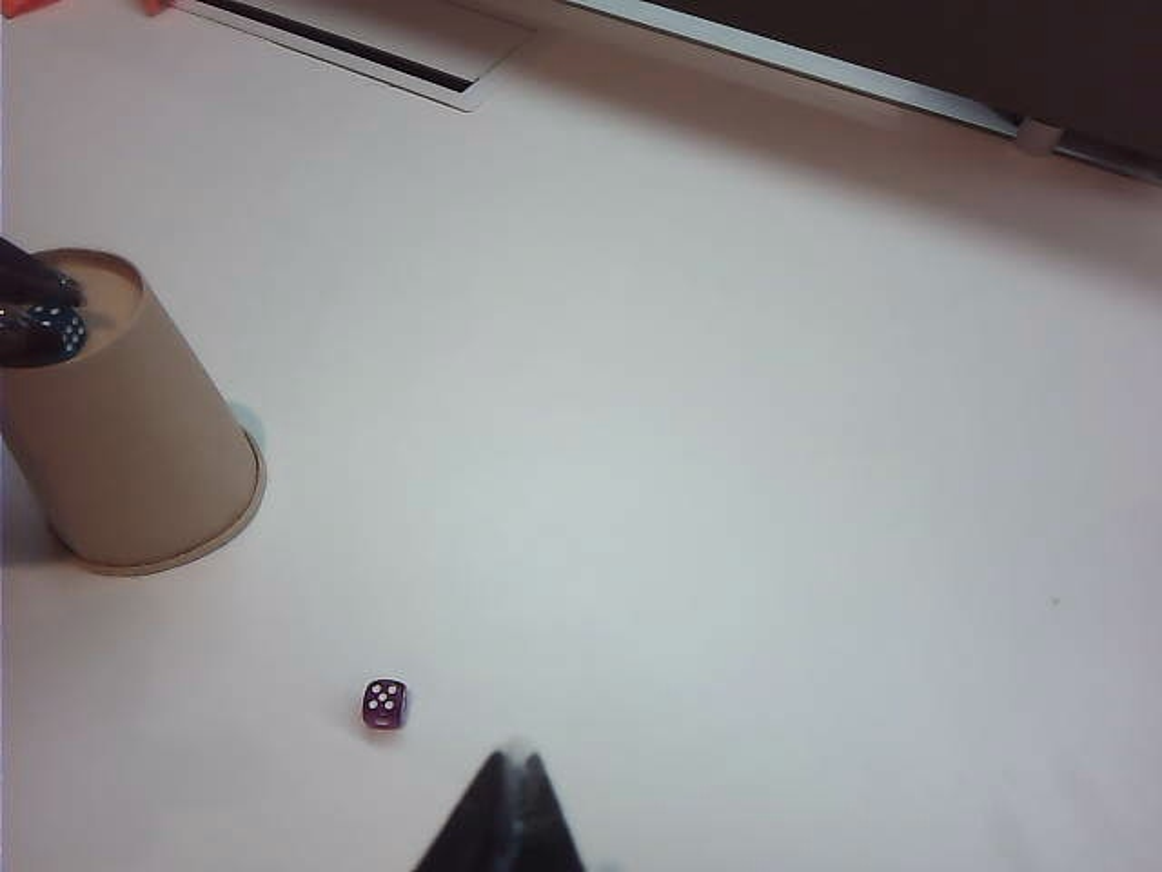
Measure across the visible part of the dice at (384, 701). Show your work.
True size ≈ 1.5 cm
Edge pixels: (384, 678), (384, 729)
Size in the image = 729 − 678 = 51 px
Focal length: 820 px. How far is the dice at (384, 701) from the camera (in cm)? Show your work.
Depth = focal length × true size / size in the image = 820 × 1.5 / 51 = 24.1 cm
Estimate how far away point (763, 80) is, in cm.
53.4
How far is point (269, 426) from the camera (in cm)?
33.7
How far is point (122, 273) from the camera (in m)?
0.254
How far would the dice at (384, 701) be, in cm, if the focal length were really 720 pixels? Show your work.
Depth = focal length × true size / size in the image = 720 × 1.5 / 51 = 21.2 cm
